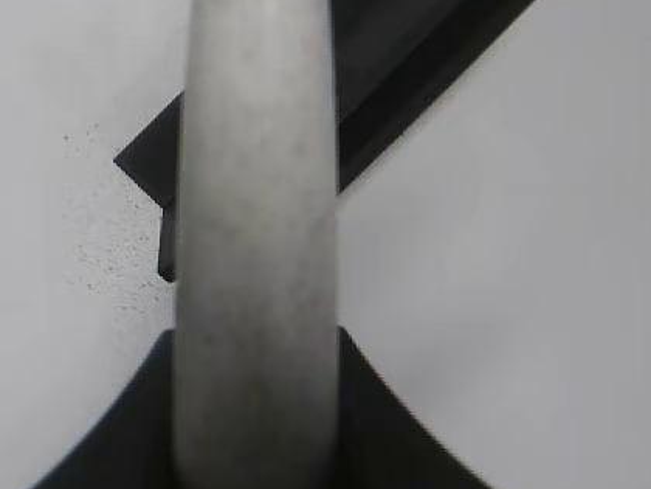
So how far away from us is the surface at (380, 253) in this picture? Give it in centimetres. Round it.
35 cm
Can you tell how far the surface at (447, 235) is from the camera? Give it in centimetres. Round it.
35 cm
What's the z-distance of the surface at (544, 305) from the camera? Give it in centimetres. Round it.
37 cm
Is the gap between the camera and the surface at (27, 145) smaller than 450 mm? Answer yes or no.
yes
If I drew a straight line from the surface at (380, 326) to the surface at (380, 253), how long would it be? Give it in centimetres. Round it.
3 cm
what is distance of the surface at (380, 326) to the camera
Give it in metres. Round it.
0.35 m
